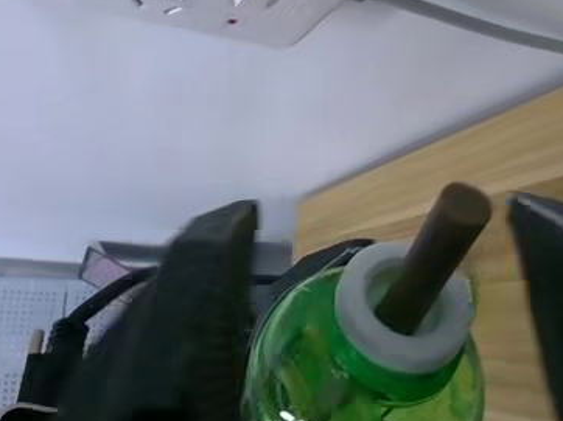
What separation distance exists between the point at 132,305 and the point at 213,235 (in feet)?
0.048

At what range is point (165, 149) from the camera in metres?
0.529

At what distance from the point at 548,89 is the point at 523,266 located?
35.0 centimetres

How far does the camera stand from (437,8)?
27.7cm

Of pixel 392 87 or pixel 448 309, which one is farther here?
pixel 392 87

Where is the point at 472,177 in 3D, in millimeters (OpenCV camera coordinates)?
(135, -23, 420)

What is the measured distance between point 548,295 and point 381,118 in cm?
38.8

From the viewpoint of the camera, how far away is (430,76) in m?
0.376

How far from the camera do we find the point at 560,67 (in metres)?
0.358

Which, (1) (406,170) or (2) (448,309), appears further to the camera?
(1) (406,170)

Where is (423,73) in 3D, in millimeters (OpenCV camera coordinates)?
(89, -86, 369)

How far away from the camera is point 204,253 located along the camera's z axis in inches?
3.13

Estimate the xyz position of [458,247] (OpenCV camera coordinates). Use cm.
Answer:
(2.4, 0.5, 8.2)

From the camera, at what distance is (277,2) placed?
231 millimetres

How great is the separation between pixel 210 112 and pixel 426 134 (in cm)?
18.1

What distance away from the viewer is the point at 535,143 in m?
0.368

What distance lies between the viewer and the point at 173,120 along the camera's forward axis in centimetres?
44.5

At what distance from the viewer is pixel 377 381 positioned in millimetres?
90

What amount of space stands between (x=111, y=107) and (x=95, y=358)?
1.212 feet
